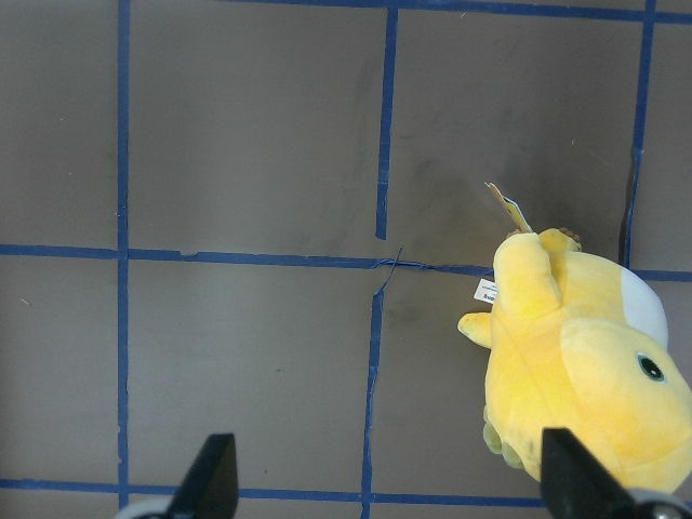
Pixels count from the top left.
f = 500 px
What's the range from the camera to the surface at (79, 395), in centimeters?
48.6 cm
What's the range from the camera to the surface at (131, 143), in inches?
18.2 in
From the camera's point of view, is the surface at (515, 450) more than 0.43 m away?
no
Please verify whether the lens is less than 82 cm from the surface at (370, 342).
yes
